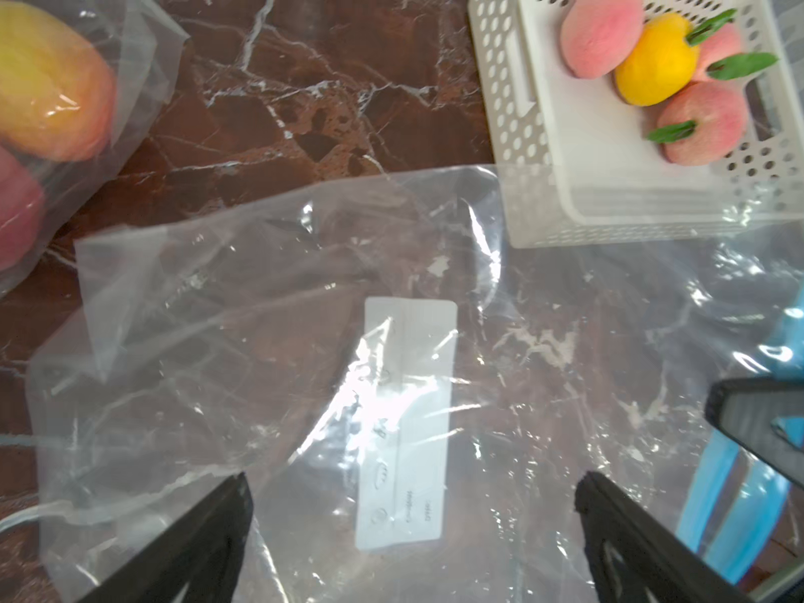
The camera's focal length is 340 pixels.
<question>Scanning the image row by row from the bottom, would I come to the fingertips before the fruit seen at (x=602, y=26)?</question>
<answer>yes</answer>
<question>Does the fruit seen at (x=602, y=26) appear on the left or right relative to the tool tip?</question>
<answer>right</answer>
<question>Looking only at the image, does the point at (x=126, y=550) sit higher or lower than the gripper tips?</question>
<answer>lower</answer>
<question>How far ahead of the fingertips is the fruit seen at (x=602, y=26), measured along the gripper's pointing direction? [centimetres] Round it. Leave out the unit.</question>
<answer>32</answer>
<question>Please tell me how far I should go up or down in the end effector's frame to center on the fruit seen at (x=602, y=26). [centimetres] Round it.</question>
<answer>up by 16</answer>
